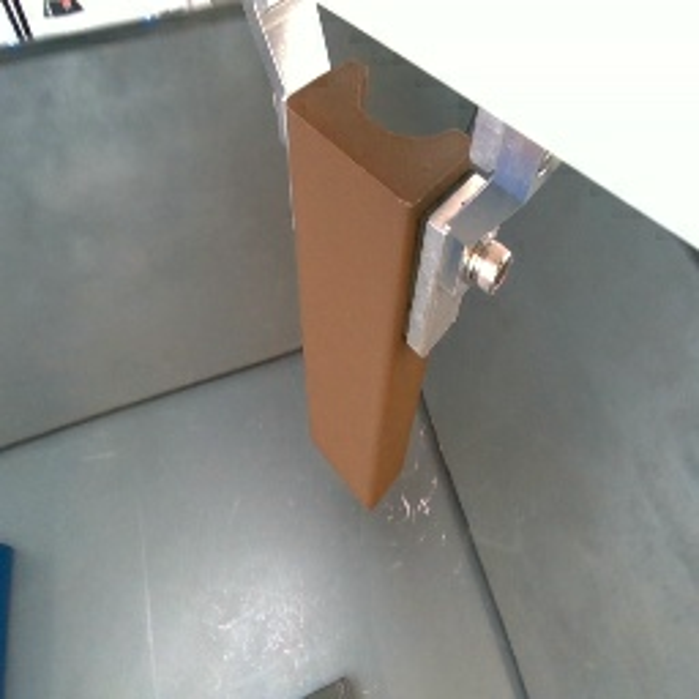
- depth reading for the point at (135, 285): 35cm
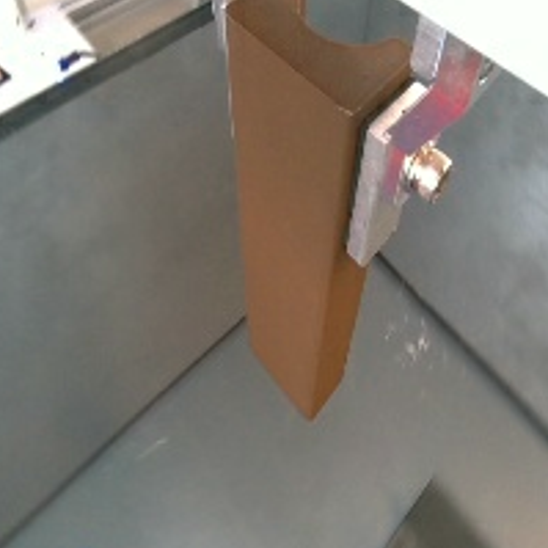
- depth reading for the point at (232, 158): 43cm
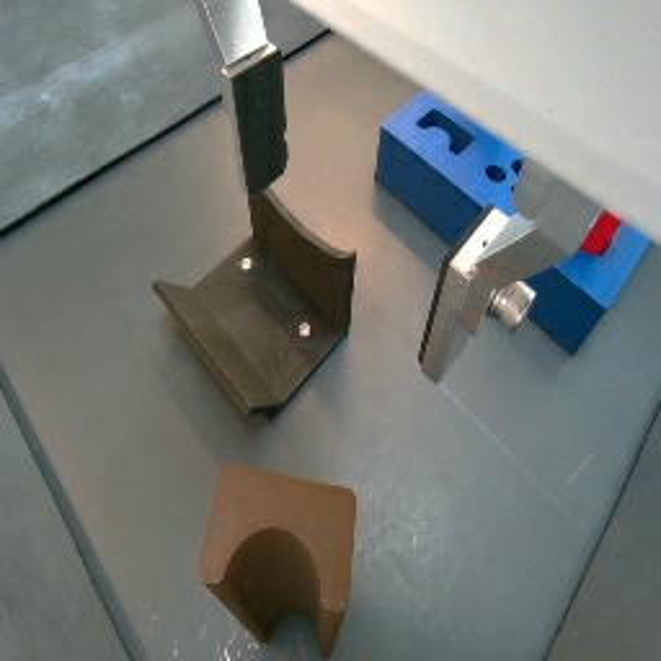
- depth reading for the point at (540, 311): 34cm
